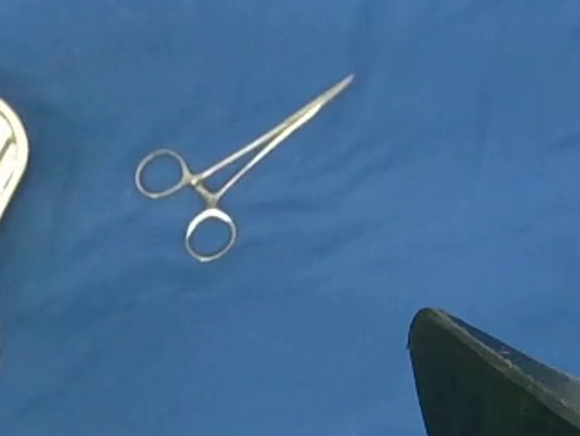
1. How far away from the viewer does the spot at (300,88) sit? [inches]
15.5in
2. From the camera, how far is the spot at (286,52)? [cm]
39.2cm
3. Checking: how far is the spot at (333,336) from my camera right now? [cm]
39.7cm
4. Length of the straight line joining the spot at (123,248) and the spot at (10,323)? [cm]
7.4cm
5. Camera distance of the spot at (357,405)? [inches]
15.7in
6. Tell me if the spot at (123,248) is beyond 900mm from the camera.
no
